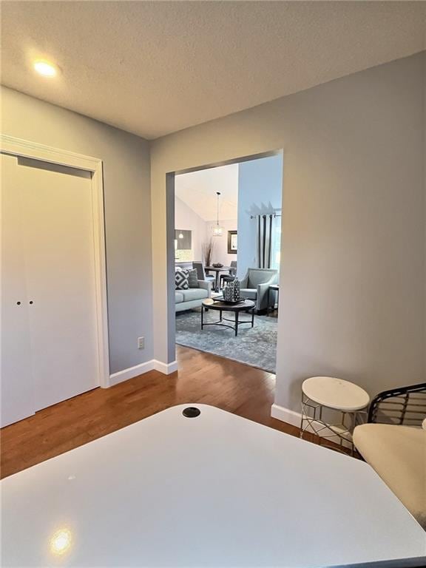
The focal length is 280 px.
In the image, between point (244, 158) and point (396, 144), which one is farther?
point (244, 158)

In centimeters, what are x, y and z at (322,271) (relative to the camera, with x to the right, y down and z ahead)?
(77, -9, 198)

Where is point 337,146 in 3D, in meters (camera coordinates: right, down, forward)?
(0.82, -0.90, 1.85)

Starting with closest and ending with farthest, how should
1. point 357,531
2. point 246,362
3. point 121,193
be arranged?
point 357,531
point 121,193
point 246,362

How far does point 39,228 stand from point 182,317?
143 inches

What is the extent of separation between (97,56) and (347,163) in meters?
1.63

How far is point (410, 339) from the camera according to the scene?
1.69 m

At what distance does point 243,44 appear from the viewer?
59.1 inches

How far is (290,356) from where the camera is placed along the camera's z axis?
7.19 feet

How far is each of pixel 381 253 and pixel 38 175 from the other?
255 cm

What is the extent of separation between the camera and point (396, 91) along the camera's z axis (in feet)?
5.36

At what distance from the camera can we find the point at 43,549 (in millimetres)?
576

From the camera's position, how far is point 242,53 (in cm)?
157

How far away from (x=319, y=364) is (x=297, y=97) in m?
1.90

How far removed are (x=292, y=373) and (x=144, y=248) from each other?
6.26ft

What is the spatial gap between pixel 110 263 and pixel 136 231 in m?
0.45

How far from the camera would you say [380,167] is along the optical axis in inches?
67.4

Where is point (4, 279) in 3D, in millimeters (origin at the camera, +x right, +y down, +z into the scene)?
(-1522, -30, 2055)

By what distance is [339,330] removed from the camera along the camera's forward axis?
1.94 meters

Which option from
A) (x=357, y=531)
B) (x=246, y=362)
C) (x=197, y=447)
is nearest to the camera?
(x=357, y=531)

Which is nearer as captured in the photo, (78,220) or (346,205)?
(346,205)

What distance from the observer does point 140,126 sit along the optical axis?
2.58 m

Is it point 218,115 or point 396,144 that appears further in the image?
point 218,115
